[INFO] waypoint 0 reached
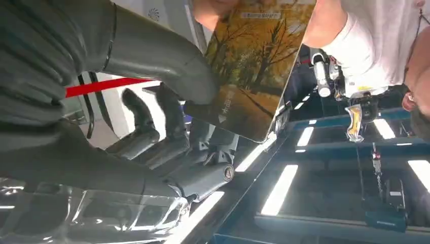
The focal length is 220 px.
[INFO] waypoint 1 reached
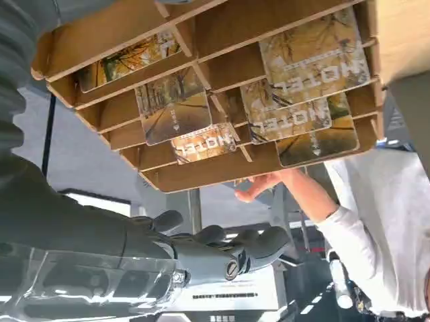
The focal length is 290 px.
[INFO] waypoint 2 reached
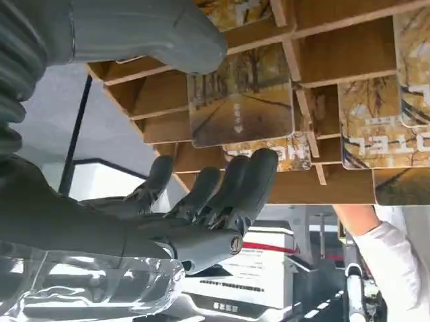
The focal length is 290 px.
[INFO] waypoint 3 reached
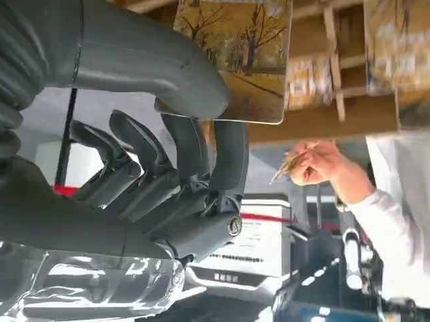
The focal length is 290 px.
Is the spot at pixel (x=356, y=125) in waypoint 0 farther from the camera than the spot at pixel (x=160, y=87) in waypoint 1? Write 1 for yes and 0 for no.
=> 1
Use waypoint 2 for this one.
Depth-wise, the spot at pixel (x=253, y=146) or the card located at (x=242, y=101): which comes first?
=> the card located at (x=242, y=101)
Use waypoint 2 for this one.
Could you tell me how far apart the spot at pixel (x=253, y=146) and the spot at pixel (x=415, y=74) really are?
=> 0.09 m
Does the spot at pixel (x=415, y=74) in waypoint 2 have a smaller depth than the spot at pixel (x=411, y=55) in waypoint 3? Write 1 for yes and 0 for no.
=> 1
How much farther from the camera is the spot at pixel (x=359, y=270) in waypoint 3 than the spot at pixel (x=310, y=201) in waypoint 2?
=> 1.36 m
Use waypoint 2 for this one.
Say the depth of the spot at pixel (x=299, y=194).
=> 0.19 m
